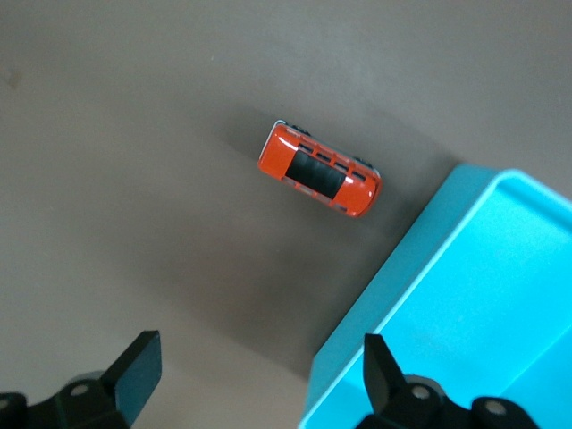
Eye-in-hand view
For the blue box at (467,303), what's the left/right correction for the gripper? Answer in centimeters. Maybe 21.9 centimetres right.
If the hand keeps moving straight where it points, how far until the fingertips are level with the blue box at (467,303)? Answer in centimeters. 22.2 centimetres ahead.
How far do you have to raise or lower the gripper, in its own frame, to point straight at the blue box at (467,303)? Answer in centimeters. Move the gripper 6.7 centimetres down.
